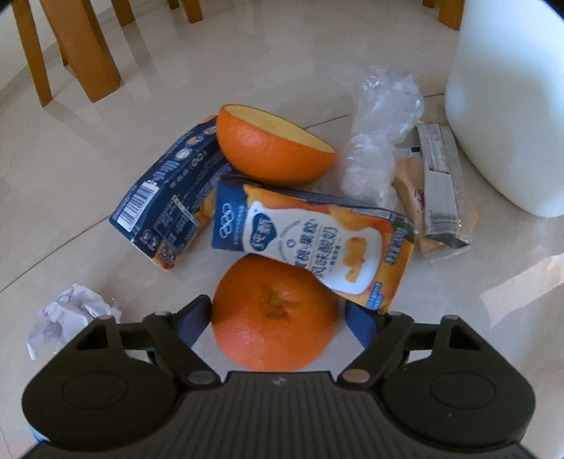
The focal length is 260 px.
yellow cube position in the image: No yellow cube in view
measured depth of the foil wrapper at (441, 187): 17.1 cm
